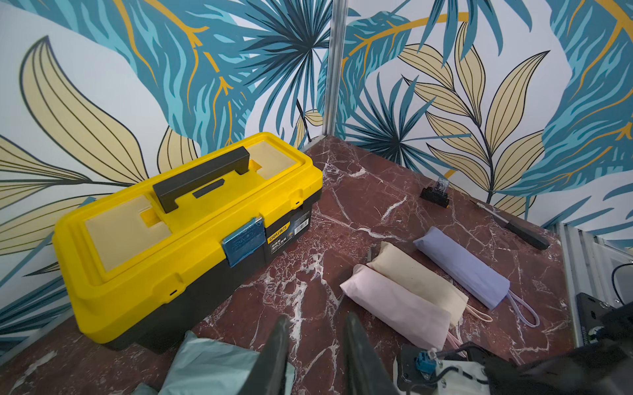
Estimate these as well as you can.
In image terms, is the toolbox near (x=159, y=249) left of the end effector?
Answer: Yes.
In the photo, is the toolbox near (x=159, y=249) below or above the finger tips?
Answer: Above.
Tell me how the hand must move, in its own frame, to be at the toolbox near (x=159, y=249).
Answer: Left 18.3 cm, down 7.9 cm, forward 14.2 cm.
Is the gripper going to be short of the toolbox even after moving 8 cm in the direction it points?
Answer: Yes.
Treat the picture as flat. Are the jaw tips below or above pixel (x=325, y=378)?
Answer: Above.
